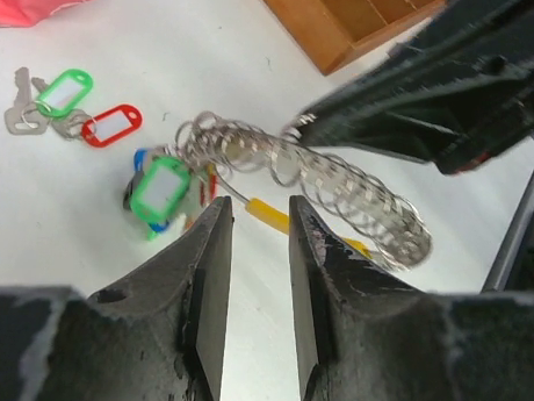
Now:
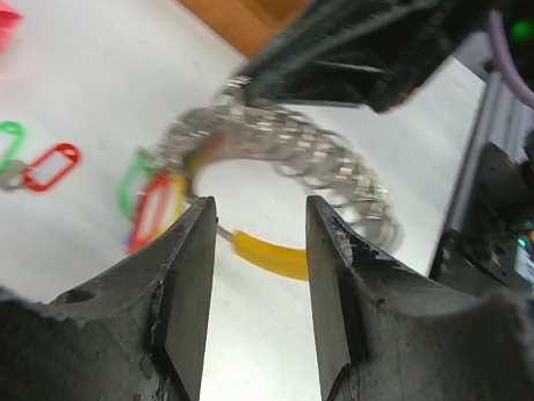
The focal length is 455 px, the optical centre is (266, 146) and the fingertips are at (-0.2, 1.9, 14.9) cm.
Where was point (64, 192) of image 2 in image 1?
[119, 152]
